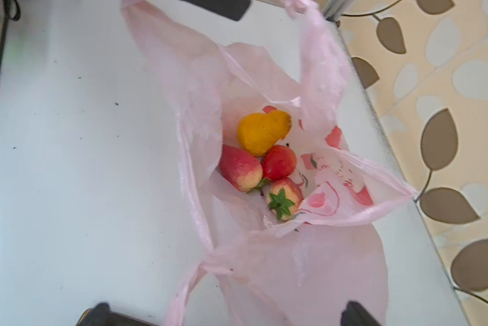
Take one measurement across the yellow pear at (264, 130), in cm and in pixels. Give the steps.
Actual size ≈ 5.7 cm
Opposite edges: (250, 114), (275, 144)
Size in the image = √((275 − 250)² + (144 − 114)²) = 39 px
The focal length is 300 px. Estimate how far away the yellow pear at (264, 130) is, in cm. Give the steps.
Depth = focal length × actual size / size in the image = 300 × 5.7 / 39 = 43.8 cm
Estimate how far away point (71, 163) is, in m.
0.364
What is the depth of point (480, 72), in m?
0.552
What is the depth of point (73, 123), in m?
0.387
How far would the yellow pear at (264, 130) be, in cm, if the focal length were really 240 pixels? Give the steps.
Depth = focal length × actual size / size in the image = 240 × 5.7 / 39 = 35.1 cm
